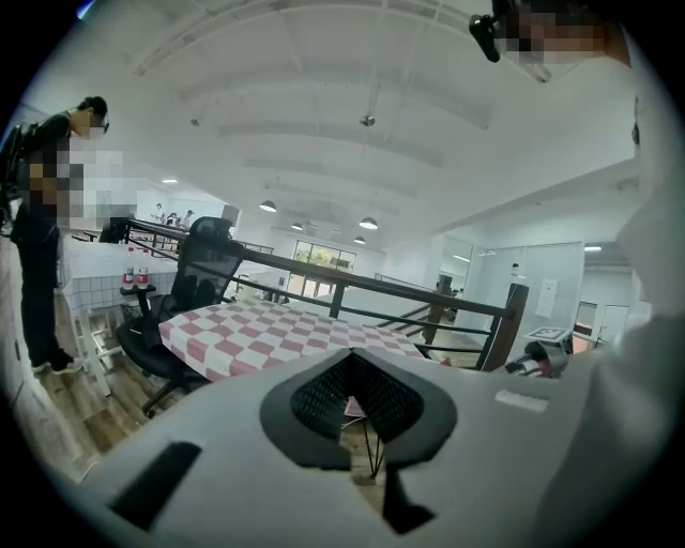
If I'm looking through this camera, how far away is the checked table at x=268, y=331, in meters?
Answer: It's 0.638 meters away.
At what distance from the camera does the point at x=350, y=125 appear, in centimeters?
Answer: The depth is 261.0 centimeters.
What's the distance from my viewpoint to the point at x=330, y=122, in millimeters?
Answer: Roughly 2601 millimeters from the viewpoint.
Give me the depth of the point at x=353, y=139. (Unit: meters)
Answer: About 2.947 meters.
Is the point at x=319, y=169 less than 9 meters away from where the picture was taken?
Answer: Yes.
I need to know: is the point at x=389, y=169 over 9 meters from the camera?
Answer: No.
